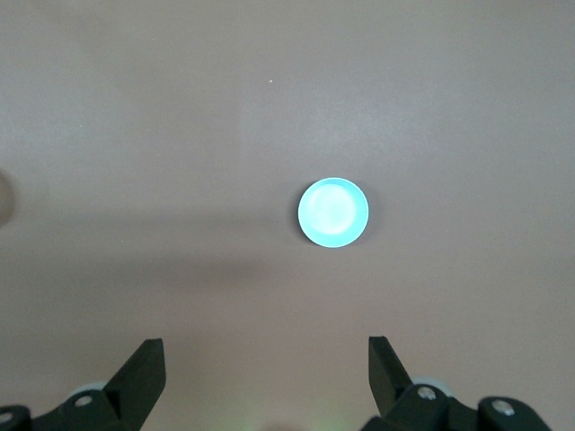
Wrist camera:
Looking through the camera, pixel column 369, row 193 is about 0.623 m away.
Of the two, pixel column 184, row 384 and pixel column 64, row 81, the one nearest the camera is pixel column 64, row 81.
Measured from the camera, pixel column 405, row 82 is 0.593 m away.
The picture puts pixel column 459, row 201 at a depth of 0.624 m.
The distance separating pixel column 369, row 193 and pixel column 459, row 201 is roughly 0.164 m.
From the lens, pixel column 330, row 123 is about 0.604 m away.
The estimated depth of pixel column 252, row 160 from the camera is 0.615 m.
